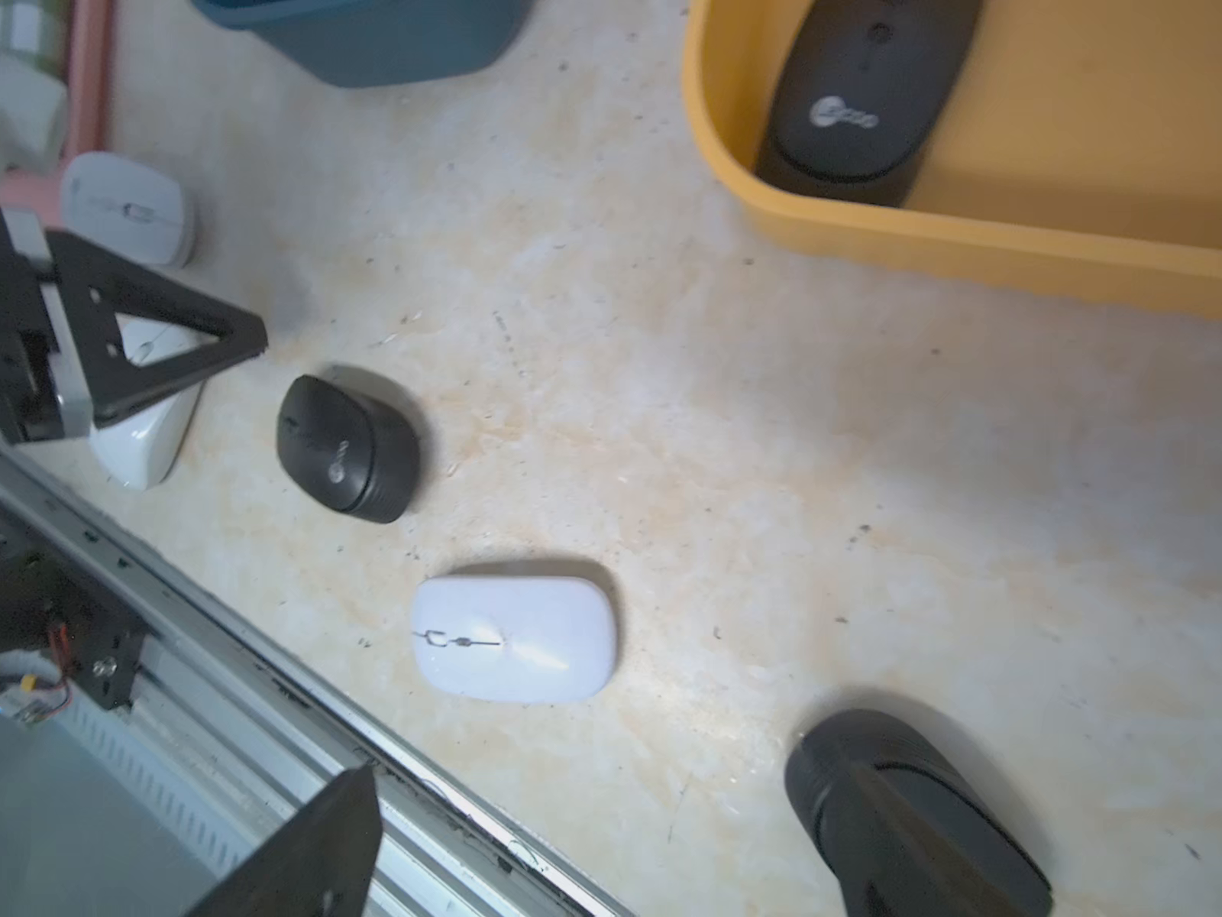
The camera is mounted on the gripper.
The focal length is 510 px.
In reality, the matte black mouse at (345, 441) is 5.5 cm wide.
